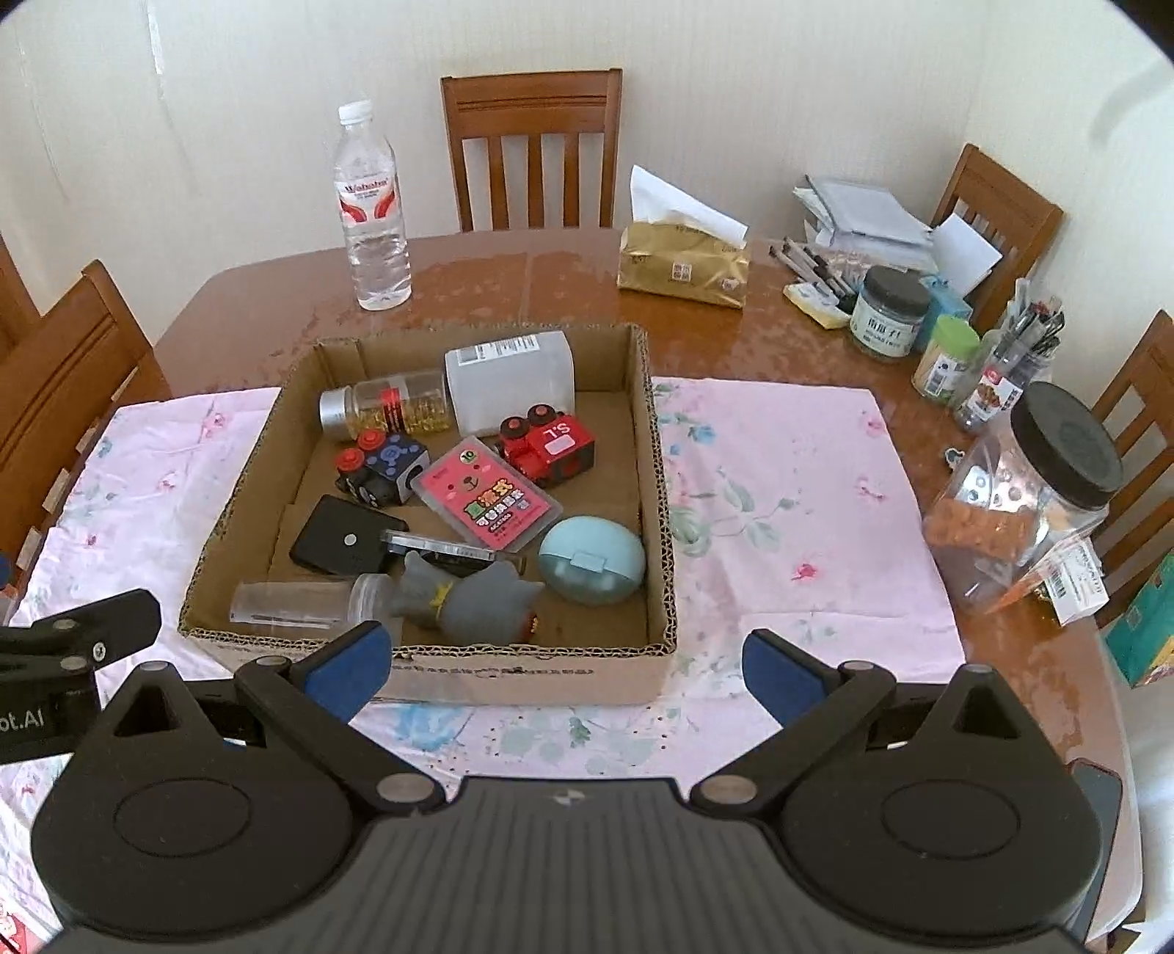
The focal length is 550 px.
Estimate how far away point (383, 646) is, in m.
0.12
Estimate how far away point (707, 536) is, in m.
0.35
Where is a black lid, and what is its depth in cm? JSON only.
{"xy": [899, 289], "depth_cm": 42.3}
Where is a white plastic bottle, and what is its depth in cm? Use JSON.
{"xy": [365, 177], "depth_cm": 40.8}
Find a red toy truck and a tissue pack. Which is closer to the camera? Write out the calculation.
Red toy truck: pixel (548, 445), depth ≈ 34.2 cm
Tissue pack: pixel (674, 260), depth ≈ 49.0 cm
Depths: 34.2 < 49.0
Closer to the camera: red toy truck
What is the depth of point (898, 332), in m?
0.44
